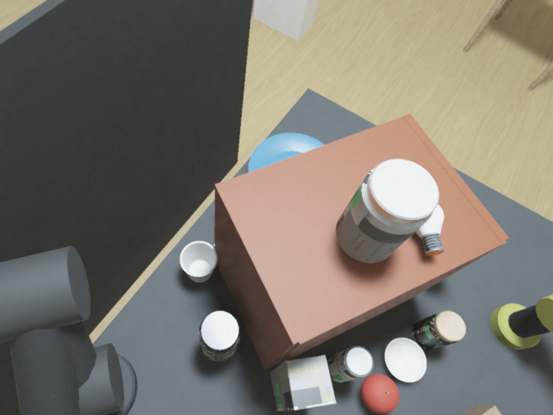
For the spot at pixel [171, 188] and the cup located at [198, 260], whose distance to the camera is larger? The spot at pixel [171, 188].
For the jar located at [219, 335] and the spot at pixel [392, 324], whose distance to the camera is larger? The spot at pixel [392, 324].
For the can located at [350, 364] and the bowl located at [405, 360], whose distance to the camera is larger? The bowl.
